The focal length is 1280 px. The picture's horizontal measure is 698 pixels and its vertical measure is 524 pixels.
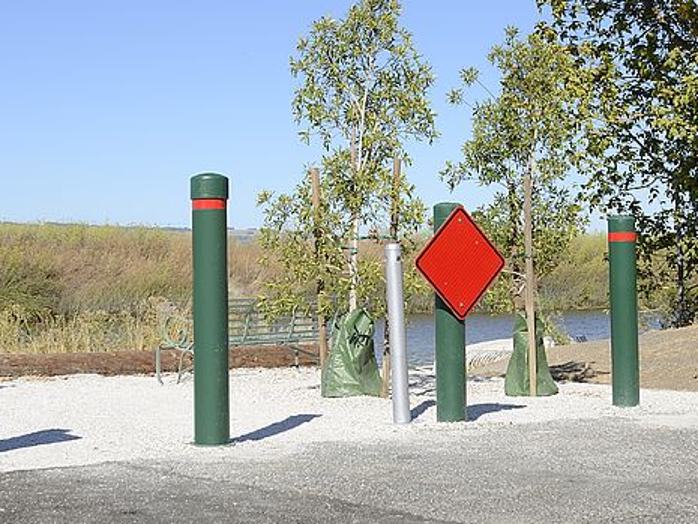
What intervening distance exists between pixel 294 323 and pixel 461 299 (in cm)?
719

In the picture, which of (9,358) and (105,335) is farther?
(105,335)

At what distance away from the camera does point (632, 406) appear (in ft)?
35.9

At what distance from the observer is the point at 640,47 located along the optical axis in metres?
19.4

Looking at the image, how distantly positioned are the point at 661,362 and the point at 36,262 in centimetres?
1829

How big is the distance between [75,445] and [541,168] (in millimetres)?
9522

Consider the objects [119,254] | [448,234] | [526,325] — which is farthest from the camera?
[119,254]

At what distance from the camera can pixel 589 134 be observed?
62.1ft

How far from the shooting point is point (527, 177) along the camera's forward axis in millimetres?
11947

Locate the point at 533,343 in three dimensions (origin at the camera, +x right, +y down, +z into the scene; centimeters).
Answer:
(179, 79, 1235)

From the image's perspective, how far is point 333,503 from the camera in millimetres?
6034

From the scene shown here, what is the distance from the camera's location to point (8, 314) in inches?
908

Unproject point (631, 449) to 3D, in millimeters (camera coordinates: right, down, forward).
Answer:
(1778, 1182, 7996)

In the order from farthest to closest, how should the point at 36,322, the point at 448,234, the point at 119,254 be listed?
the point at 119,254 > the point at 36,322 > the point at 448,234

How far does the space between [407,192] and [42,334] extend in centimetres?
1065

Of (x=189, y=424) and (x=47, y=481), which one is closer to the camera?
(x=47, y=481)

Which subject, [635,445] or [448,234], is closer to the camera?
[635,445]

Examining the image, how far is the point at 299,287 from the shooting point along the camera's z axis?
41.7 ft

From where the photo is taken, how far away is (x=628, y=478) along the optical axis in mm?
6788

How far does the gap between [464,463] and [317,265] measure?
5.44 metres

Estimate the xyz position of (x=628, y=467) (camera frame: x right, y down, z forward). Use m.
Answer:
(1.58, 1.16, 7.19)

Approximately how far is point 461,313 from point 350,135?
349cm

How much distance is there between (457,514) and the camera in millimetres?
5755
